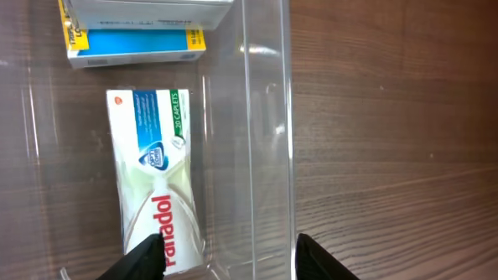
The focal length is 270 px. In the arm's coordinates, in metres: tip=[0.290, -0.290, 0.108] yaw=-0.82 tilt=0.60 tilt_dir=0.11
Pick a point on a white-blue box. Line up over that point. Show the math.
White-blue box: at (158, 201)
Spot straight below the gripper: (179, 204)
Offset right in the picture ≈ -0.014 m
Offset up in the picture ≈ 0.002 m
Picture right, in the arm's axes = (cos(yaw), sin(yaw)) = (cos(-0.82), sin(-0.82)) = (0.682, -0.731)
Picture up, in the arm's axes = (-sin(yaw), cos(yaw)) = (0.731, 0.682)
Move = offset right × picture right + offset up × picture up = -0.014 × (0.682, -0.731) + 0.002 × (0.731, 0.682) = (-0.008, 0.012) m
New position = tip + move = (0.290, -0.290) + (-0.008, 0.012) = (0.282, -0.278) m
Distance to move = √((-0.008)² + 0.012²) = 0.014 m
Lined up to begin with (within 0.02 m)? 0.014 < 0.02, so yes
